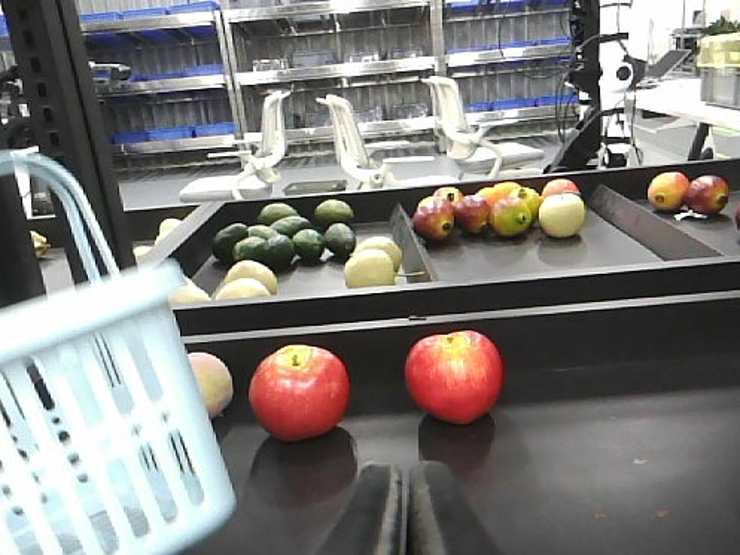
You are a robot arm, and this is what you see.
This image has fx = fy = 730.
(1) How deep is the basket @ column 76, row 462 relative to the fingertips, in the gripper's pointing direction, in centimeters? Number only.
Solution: 25.7
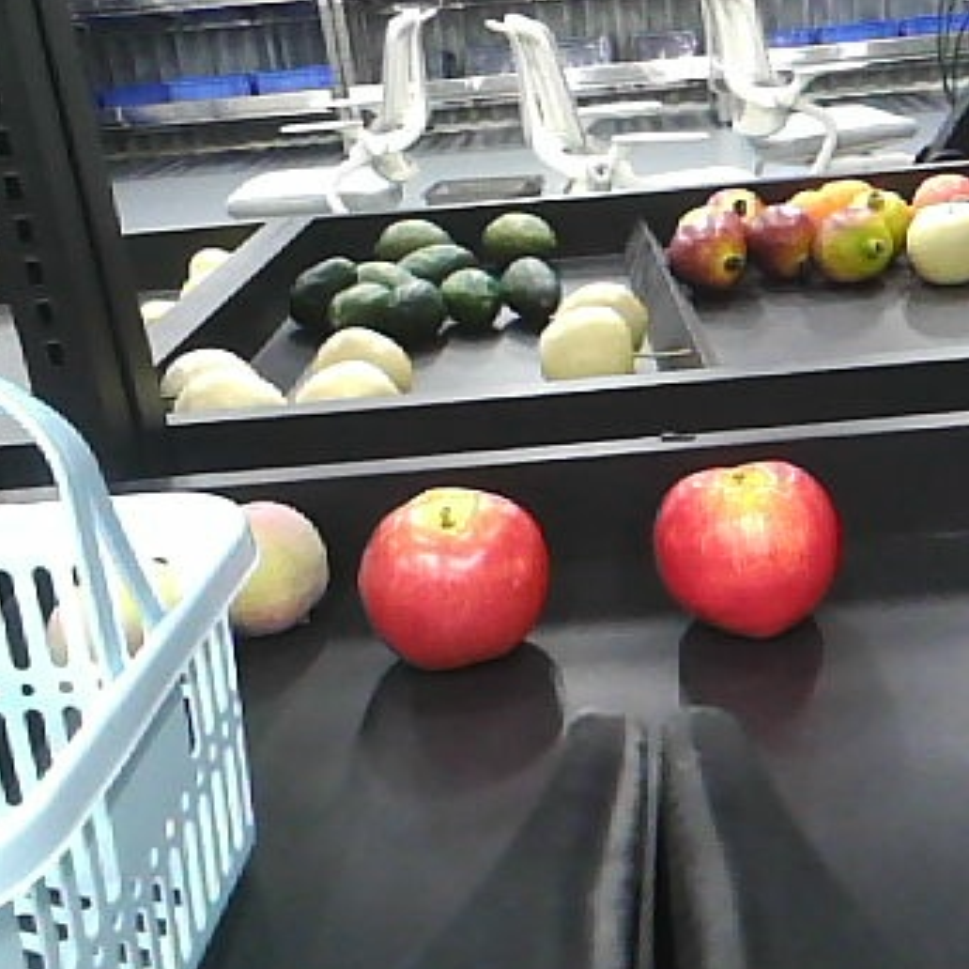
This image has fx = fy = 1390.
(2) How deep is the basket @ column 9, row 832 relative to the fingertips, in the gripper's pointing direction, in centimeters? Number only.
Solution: 19.7
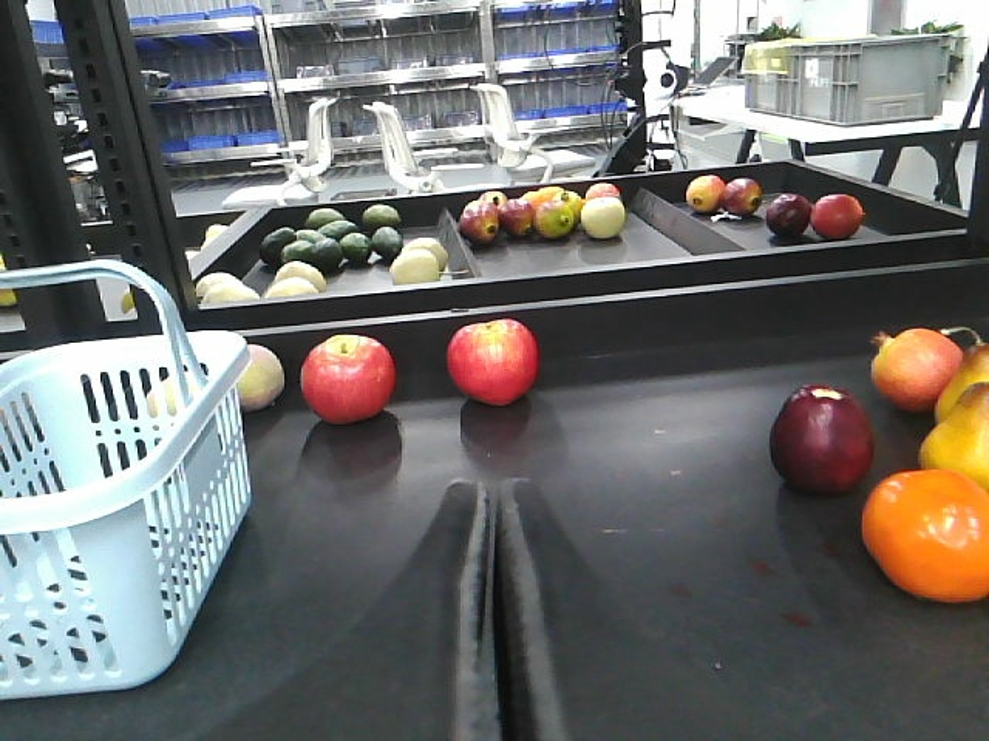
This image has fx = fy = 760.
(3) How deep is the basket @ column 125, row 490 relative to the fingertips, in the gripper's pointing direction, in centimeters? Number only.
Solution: 26.1
